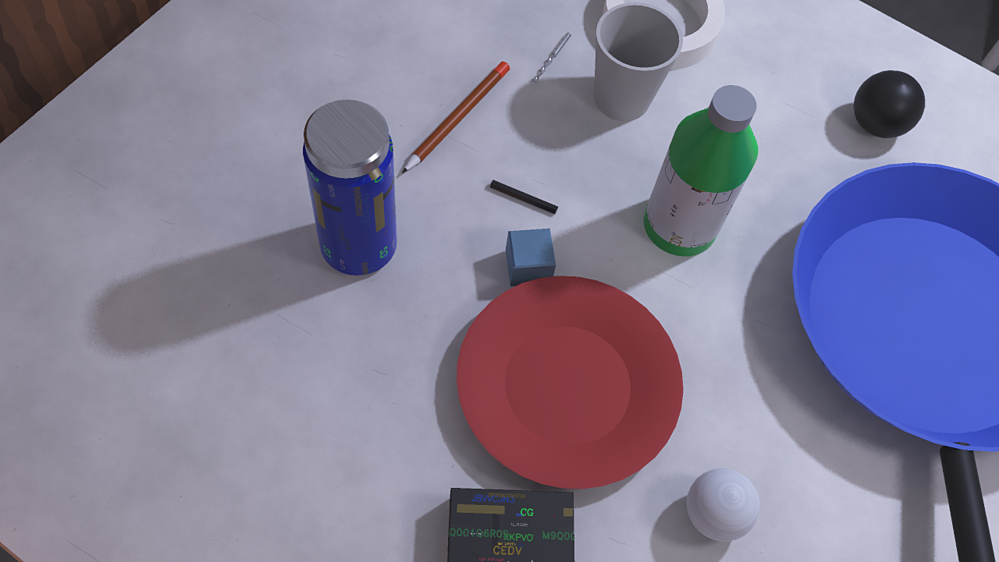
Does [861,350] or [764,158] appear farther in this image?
[764,158]

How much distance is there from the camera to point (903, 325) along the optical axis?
2.609 feet

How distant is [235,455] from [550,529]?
22.7 cm

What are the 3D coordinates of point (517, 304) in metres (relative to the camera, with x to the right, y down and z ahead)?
(0.014, 0.017, 0.769)

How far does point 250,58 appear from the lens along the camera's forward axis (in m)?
0.874

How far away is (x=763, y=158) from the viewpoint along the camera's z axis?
34.01 inches

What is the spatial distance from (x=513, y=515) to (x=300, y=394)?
7.10 inches

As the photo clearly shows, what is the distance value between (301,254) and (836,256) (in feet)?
1.396

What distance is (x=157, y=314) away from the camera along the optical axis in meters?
0.760

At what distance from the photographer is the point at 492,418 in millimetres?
728

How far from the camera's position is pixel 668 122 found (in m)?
0.874

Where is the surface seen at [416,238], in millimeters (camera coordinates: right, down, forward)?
(-66, -34, 805)

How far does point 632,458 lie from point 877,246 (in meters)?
0.284

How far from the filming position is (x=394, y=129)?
2.793ft

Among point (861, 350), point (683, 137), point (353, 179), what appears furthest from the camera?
point (861, 350)

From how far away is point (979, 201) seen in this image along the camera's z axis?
0.823m

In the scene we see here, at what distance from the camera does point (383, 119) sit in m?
0.671

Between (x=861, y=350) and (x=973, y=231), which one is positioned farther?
(x=973, y=231)

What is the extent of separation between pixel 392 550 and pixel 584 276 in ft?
0.841

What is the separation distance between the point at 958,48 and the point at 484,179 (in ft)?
4.839

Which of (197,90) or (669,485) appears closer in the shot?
(669,485)

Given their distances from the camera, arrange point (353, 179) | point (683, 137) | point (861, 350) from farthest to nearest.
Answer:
point (861, 350) → point (683, 137) → point (353, 179)

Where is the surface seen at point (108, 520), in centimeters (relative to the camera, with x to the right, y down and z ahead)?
(-26.4, 16.2, 68.9)
